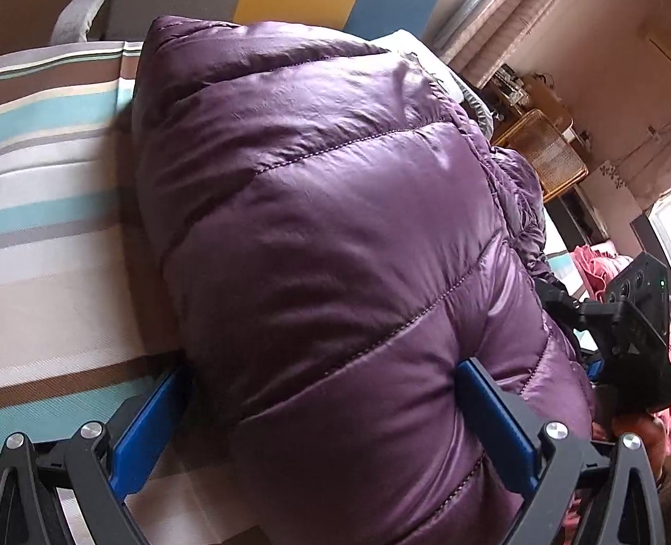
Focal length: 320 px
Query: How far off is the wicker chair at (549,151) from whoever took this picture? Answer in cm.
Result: about 129.2 cm
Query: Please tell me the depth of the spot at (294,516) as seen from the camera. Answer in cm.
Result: about 8.1 cm
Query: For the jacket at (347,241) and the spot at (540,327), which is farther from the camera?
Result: the spot at (540,327)
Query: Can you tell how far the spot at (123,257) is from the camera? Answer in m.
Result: about 0.126 m
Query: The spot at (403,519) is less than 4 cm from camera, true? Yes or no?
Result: no
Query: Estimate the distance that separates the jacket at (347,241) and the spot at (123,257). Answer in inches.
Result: about 4.2 in
